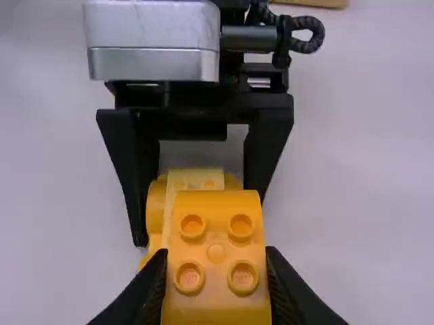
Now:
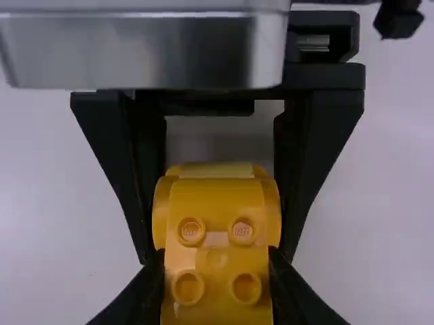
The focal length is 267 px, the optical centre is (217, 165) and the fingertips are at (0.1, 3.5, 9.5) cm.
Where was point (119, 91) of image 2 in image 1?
[130, 109]
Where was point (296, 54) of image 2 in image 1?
[247, 87]
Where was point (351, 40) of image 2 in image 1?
[282, 80]
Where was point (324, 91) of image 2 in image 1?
[267, 109]
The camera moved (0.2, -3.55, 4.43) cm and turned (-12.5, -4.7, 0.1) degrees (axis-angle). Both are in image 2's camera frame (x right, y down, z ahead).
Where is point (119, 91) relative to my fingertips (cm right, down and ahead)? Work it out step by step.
In image 1: (130, 109)
Lens distortion: small
With the camera's turn undone = (130, 109) rotated by (12.5, 4.7, -0.1) degrees = (148, 47)
Disparity in y = 47 − 91 = -44 px
Pixels from centre = 47 − 165 = -118 px
Depth = (focal length × move down − pixels from centre × move ahead) ÷ disparity = (267 × (-3.55) − (-118) × 4.43) ÷ (-44) = (-947.85 − (-522.74)) ÷ (-44) = -425.11 ÷ (-44) = 9.7 cm
Right of the camera = (x − centre x) × depth ÷ focal length = (119 − 217) × 9.7 ÷ 267 = -3.6 cm
Down from the camera = (y − centre y) × depth ÷ focal length = (91 − 165) × 9.7 ÷ 267 = -2.7 cm
Offset = (right, down, depth) − fingertips = (-3.6, -2.7, 9.7) − (0.1, 3.5, 9.5) = (-3.7, -6.2, 0.2) cm
If I closed now, would that point be between the fingertips? no
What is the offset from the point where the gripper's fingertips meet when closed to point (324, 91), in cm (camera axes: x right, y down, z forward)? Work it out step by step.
In image 1: (267, 109)
Lens distortion: small
With the camera's turn undone = (267, 109) rotated by (12.5, 4.7, -0.1) degrees = (295, 42)
Disparity in y = 42 − 91 = -49 px
Pixels from centre = 42 − 165 = -123 px
Depth = (focal length × move down − pixels from centre × move ahead) ÷ disparity = (267 × (-3.55) − (-123) × 4.43) ÷ (-49) = (-947.85 − (-544.89)) ÷ (-49) = -402.96 ÷ (-49) = 8.2 cm
Right of the camera = (x − centre x) × depth ÷ focal length = (324 − 217) × 8.2 ÷ 267 = 3.3 cm
Down from the camera = (y − centre y) × depth ÷ focal length = (91 − 165) × 8.2 ÷ 267 = -2.3 cm
Offset = (right, down, depth) − fingertips = (3.3, -2.3, 8.2) − (0.1, 3.5, 9.5) = (3.2, -5.8, -1.3) cm
If I closed now, would that point be between the fingertips? no
